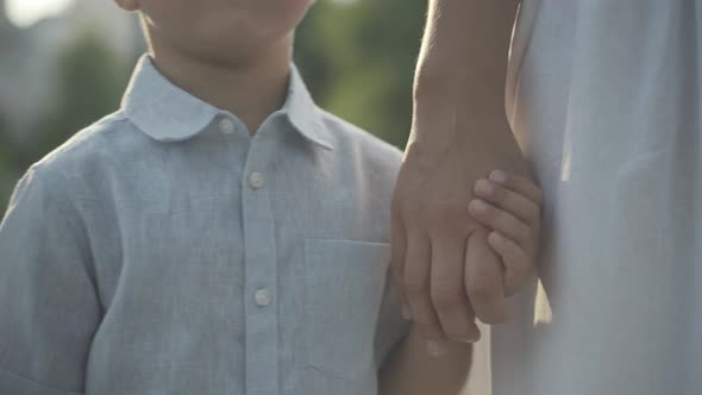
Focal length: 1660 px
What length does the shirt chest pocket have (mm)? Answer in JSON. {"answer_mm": 88}
